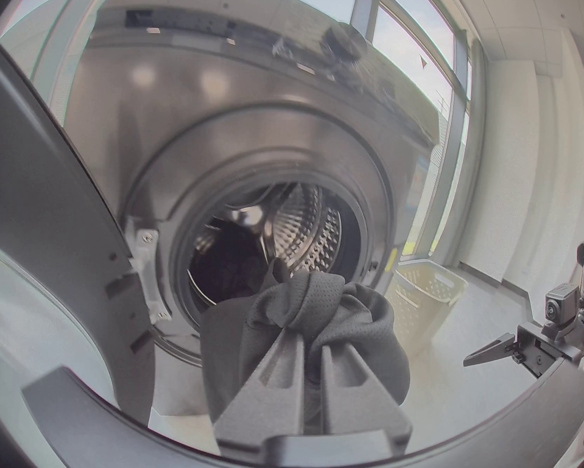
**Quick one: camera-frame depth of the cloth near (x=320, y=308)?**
6.1 cm from the camera.

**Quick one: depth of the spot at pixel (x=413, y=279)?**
76.6 cm from the camera.

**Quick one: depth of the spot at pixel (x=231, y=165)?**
17.7 cm from the camera.

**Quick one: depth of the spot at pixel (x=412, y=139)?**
25.3 cm from the camera.

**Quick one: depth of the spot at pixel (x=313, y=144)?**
20.0 cm from the camera.

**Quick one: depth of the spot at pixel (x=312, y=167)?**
21.2 cm from the camera.

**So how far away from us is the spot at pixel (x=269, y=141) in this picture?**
18.1 cm, roughly.

